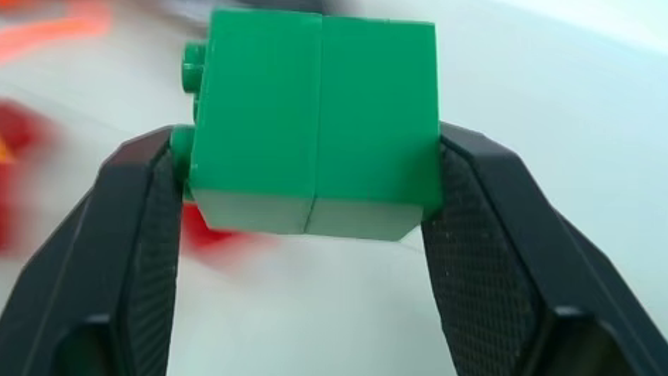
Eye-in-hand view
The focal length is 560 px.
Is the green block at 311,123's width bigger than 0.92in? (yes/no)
yes

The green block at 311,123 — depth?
0.091m from the camera.

